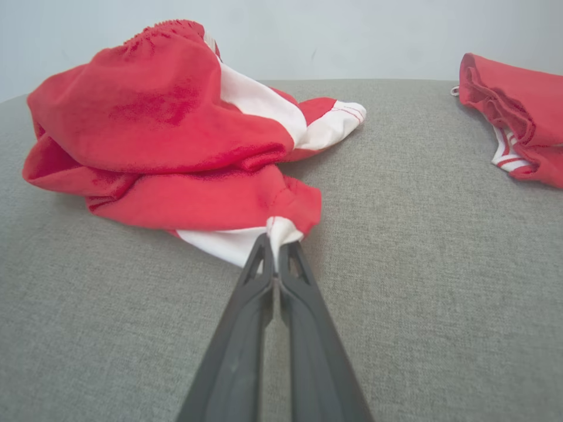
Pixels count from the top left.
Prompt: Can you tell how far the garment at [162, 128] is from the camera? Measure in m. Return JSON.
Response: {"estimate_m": 0.178}

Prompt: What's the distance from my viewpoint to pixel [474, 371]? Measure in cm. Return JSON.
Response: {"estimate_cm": 11.0}

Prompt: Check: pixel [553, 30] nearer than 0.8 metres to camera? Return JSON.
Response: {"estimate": true}

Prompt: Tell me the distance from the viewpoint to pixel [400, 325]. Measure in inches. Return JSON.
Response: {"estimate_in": 5.0}

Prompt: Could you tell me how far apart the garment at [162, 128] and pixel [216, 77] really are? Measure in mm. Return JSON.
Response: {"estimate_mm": 45}

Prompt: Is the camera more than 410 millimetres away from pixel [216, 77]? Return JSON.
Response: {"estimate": false}

